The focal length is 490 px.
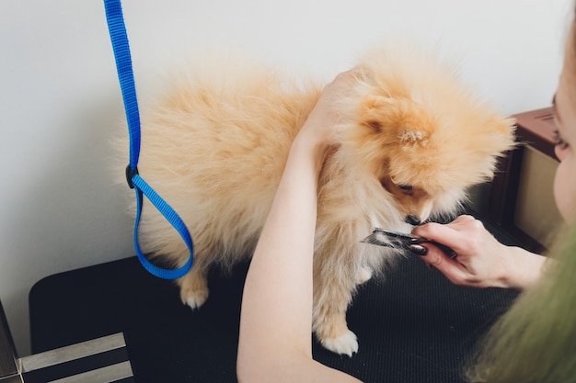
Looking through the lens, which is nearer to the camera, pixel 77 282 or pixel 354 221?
pixel 354 221

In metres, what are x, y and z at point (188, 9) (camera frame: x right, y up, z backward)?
(-0.19, 0.35, -0.95)

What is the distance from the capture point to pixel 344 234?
81 centimetres

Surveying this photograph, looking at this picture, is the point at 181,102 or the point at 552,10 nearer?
the point at 181,102

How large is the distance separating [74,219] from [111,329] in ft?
0.90

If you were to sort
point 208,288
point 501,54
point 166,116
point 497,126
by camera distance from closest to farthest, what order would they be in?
point 497,126 → point 166,116 → point 208,288 → point 501,54

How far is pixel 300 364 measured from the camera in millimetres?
562

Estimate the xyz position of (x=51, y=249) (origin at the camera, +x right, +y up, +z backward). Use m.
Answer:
(-0.52, -0.13, -1.09)

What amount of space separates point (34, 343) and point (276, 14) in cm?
79

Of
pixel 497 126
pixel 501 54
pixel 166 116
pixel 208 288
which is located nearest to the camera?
pixel 497 126

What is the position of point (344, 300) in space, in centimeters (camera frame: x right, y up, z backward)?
(10, -20, -90)

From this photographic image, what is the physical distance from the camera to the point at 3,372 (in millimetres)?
676

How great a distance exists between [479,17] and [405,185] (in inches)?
26.6

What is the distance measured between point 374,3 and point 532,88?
552 millimetres

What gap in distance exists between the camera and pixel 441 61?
0.78m

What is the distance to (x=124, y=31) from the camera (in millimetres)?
673

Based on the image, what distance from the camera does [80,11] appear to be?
2.87 ft

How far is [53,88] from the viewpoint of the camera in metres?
0.93

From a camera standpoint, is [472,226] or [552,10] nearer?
[472,226]

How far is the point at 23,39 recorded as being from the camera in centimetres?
87

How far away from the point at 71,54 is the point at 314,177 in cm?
53

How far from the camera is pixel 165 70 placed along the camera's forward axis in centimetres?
91

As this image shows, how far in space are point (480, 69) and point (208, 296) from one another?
34.3 inches
